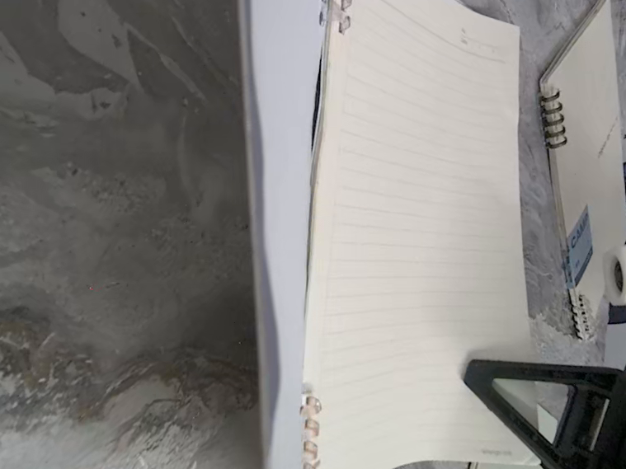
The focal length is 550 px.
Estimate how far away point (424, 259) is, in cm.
33.1
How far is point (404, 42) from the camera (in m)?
0.302
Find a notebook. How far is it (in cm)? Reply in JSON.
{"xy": [578, 89], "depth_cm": 49.0}
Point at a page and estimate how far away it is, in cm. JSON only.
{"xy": [413, 274], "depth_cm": 32.2}
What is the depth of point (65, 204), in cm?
17.3
